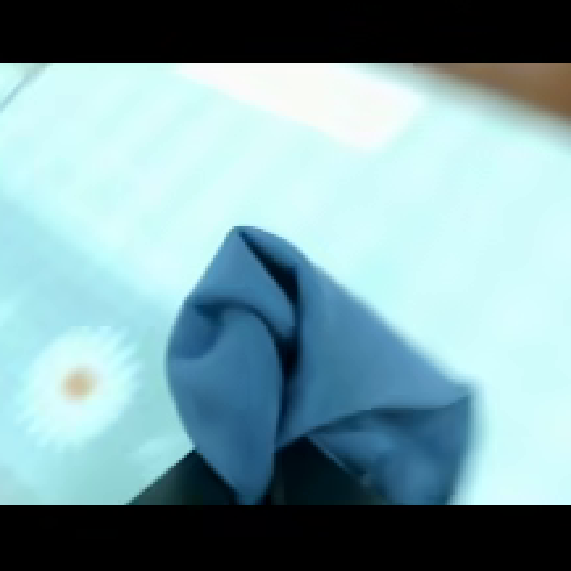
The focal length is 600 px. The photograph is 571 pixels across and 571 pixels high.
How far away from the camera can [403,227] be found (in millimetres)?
581

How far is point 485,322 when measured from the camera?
521 millimetres

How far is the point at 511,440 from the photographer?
47.6 centimetres

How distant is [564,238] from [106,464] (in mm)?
454

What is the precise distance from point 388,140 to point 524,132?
0.127m

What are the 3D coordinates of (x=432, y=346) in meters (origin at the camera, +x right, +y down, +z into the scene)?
(0.126, 0.052, 0.522)

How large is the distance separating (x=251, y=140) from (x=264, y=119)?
0.030m

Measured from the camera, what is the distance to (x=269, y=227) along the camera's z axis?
613mm

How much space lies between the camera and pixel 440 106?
638mm

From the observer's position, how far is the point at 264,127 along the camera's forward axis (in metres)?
0.674

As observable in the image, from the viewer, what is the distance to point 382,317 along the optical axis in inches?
21.39

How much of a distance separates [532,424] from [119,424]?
14.05 inches

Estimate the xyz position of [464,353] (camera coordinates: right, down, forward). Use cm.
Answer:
(14.9, 5.8, 51.2)

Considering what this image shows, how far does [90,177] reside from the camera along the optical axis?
0.699 meters

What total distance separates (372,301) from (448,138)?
0.191 m

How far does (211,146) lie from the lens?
2.226 ft

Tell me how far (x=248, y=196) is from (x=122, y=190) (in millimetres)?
152

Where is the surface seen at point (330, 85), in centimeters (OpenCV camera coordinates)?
(4.9, -22.0, 68.2)
